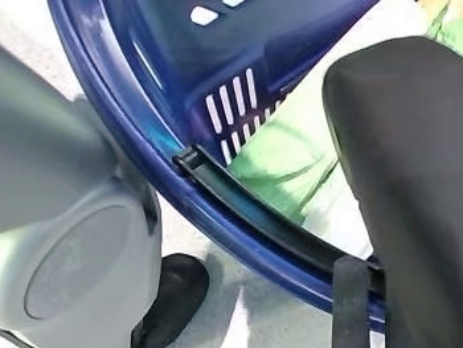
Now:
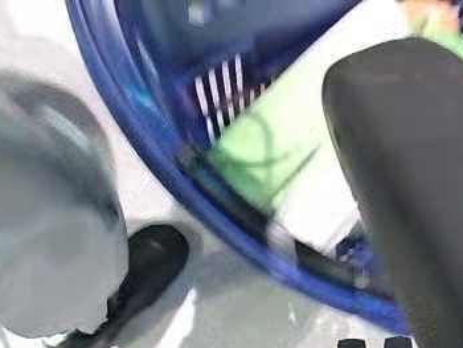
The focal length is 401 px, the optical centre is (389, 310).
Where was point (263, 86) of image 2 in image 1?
[278, 101]
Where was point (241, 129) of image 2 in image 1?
[257, 144]
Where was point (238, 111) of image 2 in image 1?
[254, 129]
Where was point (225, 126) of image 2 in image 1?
[241, 146]
